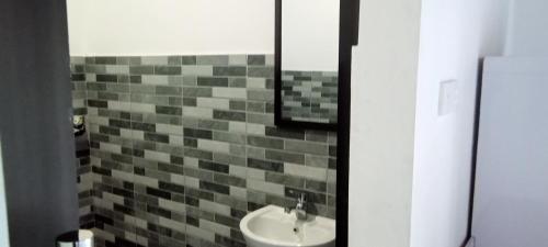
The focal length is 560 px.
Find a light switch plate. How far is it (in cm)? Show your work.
Pixel: (447, 97)
Endpoints: (445, 114), (451, 80)
Size in pixels = √((451 − 445)² + (114 − 80)²) = 35 px
Actual size ≈ 11.5 cm
Depth = focal length × actual size ÷ size in pixels = 560 × 11.5 ÷ 35 = 184.0 cm
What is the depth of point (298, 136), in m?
2.775
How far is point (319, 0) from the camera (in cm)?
263.8
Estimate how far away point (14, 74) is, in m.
1.178
